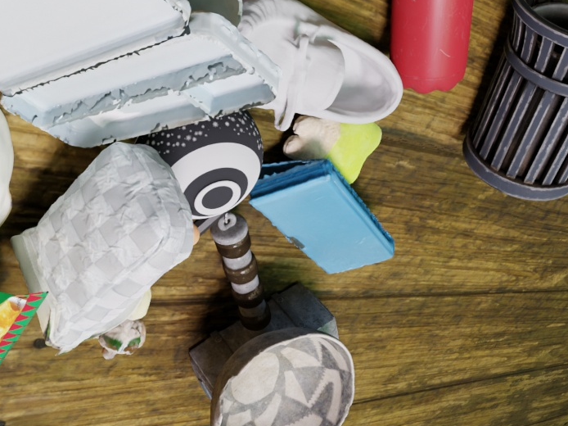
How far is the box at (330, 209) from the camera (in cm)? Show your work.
Endpoints: (271, 163), (377, 263)
Actual size ≈ 15.9 cm
Size in the image = √((377 − 271)² + (263 − 163)²) = 146 px
Focal length ≈ 750 px
Distance from the camera = focal length × actual size / size in the image = 750 × 15.9 / 146 = 81.7 cm
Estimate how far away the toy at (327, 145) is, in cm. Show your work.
Endpoints: (295, 120), (371, 153)
Actual size ≈ 8.7 cm
Size in the image = √((371 − 295)² + (153 − 120)²) = 83 px
Distance from the camera = focal length × actual size / size in the image = 750 × 8.7 / 83 = 78.6 cm
